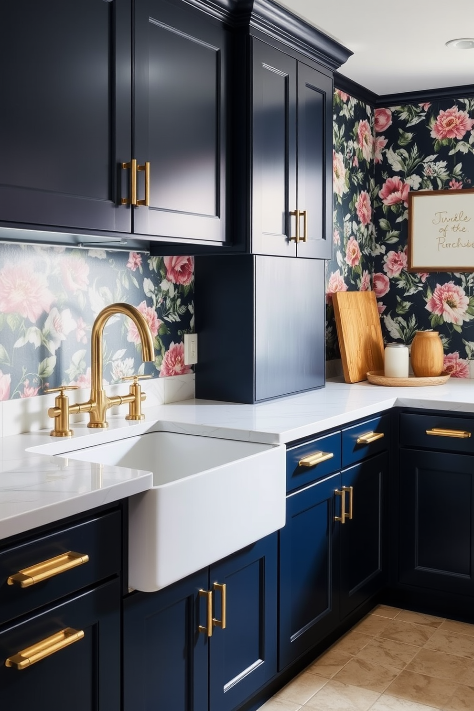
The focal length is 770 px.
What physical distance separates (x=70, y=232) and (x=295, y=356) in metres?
1.34

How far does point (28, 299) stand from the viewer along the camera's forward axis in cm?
226

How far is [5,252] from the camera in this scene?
2180 millimetres

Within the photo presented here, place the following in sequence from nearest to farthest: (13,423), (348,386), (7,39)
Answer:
(7,39)
(13,423)
(348,386)

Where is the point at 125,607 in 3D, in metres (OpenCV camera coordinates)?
(-0.26, 0.58, 1.77)

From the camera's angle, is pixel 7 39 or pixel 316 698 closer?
pixel 7 39

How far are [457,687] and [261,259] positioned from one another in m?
1.61

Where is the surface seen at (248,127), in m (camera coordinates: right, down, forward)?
(0.04, -0.77, 2.62)

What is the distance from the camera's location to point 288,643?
2.48 meters

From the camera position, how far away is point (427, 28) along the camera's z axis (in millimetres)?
2918

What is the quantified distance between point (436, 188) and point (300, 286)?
3.91 ft

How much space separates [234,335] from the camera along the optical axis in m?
2.88

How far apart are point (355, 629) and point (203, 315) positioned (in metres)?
1.35

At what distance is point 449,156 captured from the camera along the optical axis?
12.5ft

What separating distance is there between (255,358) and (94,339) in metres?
0.70

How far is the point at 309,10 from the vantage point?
2723mm

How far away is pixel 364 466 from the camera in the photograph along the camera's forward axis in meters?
2.94

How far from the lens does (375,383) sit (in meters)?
3.54

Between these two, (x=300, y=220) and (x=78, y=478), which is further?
(x=300, y=220)

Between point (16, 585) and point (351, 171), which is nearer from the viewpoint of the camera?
point (16, 585)

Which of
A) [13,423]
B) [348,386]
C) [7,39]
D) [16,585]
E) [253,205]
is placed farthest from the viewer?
[348,386]

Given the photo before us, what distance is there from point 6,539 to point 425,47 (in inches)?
102

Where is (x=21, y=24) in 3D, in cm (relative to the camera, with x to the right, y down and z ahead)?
(-50, -77, 179)
